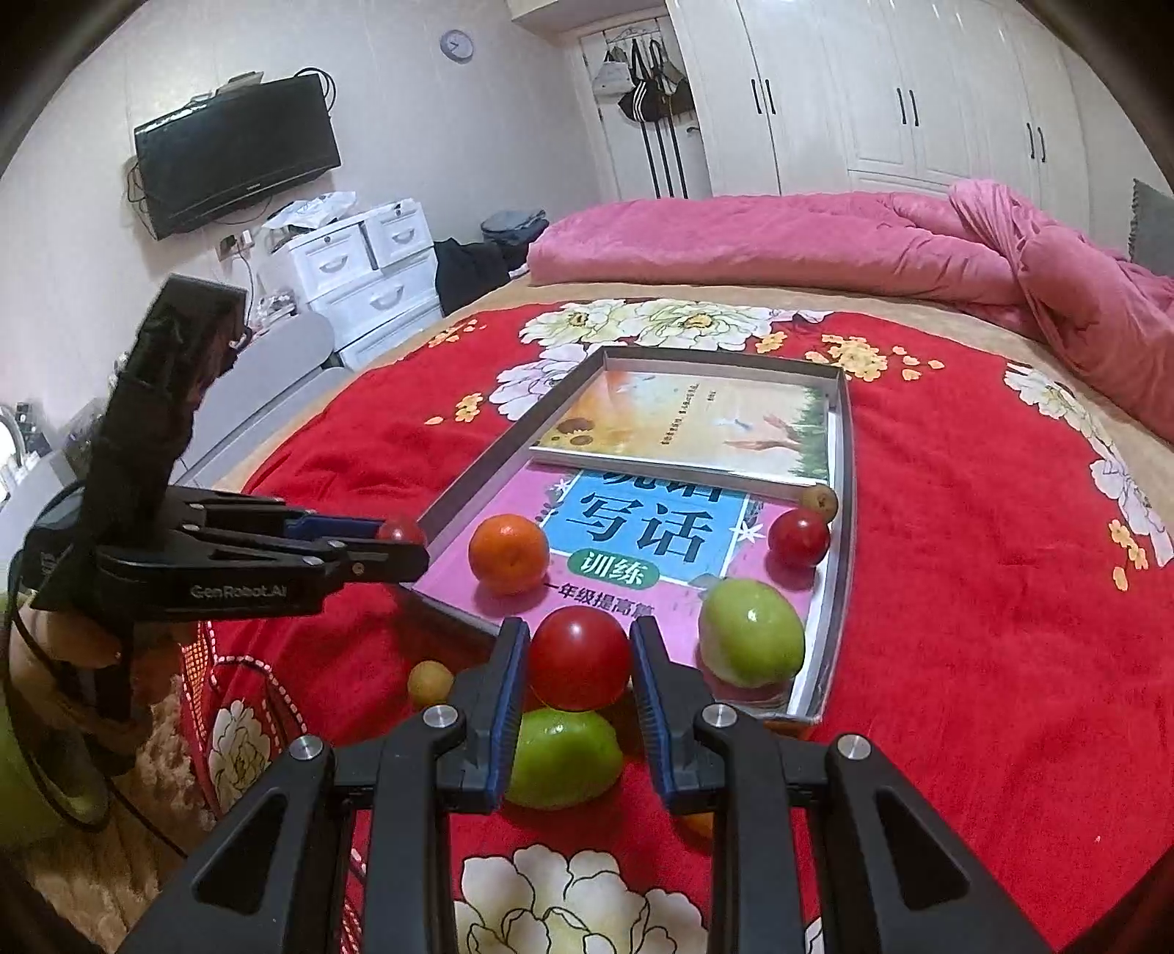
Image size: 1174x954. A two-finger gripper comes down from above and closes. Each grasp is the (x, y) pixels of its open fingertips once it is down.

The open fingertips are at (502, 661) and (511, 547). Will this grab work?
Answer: No

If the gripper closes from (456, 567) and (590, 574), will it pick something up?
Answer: Yes

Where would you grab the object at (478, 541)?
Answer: [[448, 580], [596, 564]]

